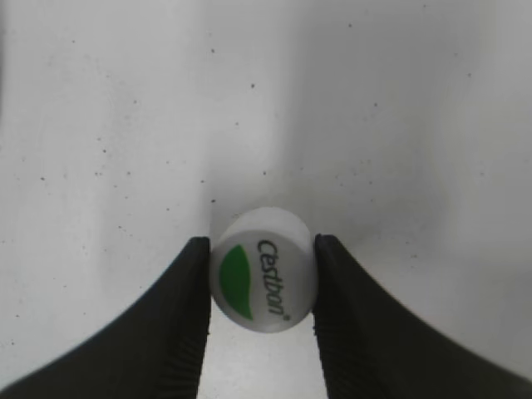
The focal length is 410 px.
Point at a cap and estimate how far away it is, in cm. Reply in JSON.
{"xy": [264, 282], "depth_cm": 10.8}
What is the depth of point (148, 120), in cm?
12.7
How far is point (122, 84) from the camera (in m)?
0.13
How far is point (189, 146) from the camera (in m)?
0.13
